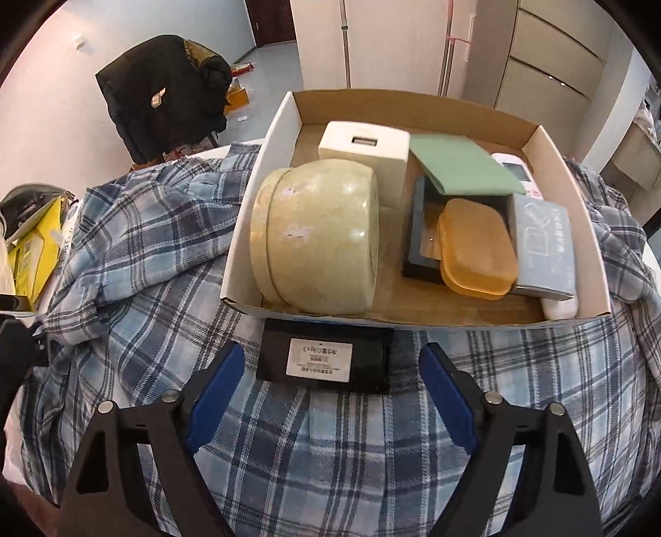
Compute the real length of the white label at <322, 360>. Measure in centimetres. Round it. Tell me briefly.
I'd put the white label at <322, 360> at 3 centimetres.
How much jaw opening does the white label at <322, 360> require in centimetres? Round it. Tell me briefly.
About 2 centimetres across.
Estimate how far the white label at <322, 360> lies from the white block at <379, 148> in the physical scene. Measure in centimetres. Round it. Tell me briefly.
I'd say 11 centimetres.
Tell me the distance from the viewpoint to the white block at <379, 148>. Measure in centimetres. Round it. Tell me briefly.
11 centimetres, roughly.
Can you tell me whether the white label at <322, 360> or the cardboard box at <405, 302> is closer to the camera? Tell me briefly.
Should be the white label.
